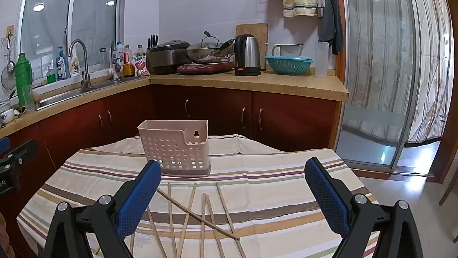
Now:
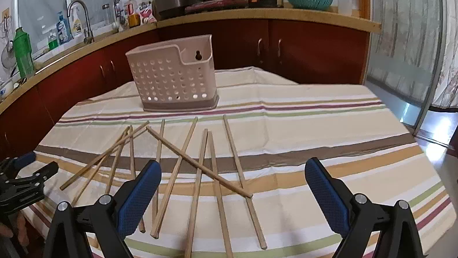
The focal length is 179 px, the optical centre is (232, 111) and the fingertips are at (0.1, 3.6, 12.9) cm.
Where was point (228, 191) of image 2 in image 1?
[223, 236]
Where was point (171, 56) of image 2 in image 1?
[177, 137]
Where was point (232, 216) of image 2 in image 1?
[227, 251]
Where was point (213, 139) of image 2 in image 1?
[210, 201]
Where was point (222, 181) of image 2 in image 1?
[219, 230]
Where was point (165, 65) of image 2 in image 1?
[172, 143]
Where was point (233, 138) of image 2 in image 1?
[224, 200]
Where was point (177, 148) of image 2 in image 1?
[184, 206]
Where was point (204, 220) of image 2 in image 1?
[209, 254]
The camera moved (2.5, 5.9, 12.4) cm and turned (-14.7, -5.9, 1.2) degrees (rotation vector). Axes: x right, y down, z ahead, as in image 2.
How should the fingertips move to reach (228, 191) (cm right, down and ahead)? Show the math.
Match in image 1: (223, 236)
Lens distortion: significant, but it mostly cancels in the depth
Corrected for the turn = (223, 236) rotated by (14.7, 5.9, -1.2) degrees = (243, 177)
Disparity in x = 243 − 228 = 15 px
Pixels from centre = 243 − 232 = 11 px
Depth = (focal length × move right − pixels from centre × move ahead) ÷ disparity = (179 × 2.5 − 11 × 12.4) ÷ 15 = (447.5 − 136.4) ÷ 15 = 311.1 ÷ 15 = 20.7 cm
Right of the camera ≈ -0.5 cm
Down from the camera ≈ 10.0 cm
Offset = (right, down, depth) − fingertips = (-0.5, 10.0, 20.7) − (0.1, 3.6, 12.9) = (-0.6, 6.4, 7.8) cm
Between the fingers? no
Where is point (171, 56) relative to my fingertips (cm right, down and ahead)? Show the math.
Match in image 1: (177, 137)
Lens distortion: too large to triangulate
Depth by eye ≈ 30.9 cm
Right of the camera ≈ -11.4 cm
Down from the camera ≈ -10.3 cm
Offset = (right, down, depth) − fingertips = (-11.4, -10.3, 30.9) − (0.1, 3.6, 12.9) = (-11.5, -13.9, 18.0) cm
Between the fingers? no
